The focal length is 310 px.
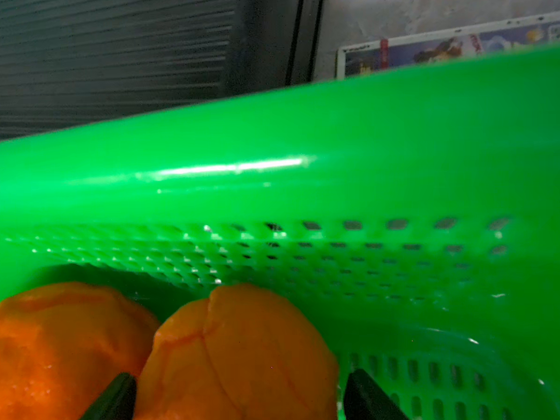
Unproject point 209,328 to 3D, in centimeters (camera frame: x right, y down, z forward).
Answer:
(-1.9, 3.0, 8.3)

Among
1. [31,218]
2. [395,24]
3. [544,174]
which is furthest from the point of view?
[395,24]

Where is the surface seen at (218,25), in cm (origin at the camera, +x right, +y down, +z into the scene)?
(-2.1, -5.8, 10.5)

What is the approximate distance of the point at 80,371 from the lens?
8.7 centimetres

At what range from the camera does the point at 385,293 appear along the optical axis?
0.315ft

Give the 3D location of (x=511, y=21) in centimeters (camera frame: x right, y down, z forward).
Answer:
(9.3, -7.2, 14.4)

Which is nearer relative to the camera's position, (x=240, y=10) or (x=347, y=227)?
(x=347, y=227)

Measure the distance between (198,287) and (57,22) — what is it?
0.13 m

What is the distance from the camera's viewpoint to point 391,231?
0.211 feet

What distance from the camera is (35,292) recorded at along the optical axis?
9.8cm

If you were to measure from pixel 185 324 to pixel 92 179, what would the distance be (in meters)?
0.05

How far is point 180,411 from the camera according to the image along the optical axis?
71mm

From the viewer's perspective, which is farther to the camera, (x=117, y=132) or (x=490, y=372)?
(x=490, y=372)

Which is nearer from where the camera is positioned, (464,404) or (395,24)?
(464,404)

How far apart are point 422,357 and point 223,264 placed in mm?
75

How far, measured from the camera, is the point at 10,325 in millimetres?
87

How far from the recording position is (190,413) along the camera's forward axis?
7.1 cm

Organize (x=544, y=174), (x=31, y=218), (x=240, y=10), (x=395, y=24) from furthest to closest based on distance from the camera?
1. (x=395, y=24)
2. (x=240, y=10)
3. (x=31, y=218)
4. (x=544, y=174)

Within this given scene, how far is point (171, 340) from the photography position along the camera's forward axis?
0.276ft

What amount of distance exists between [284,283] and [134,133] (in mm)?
60

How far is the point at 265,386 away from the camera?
3.06 inches

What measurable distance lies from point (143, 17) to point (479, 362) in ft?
0.54

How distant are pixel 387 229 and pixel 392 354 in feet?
0.23
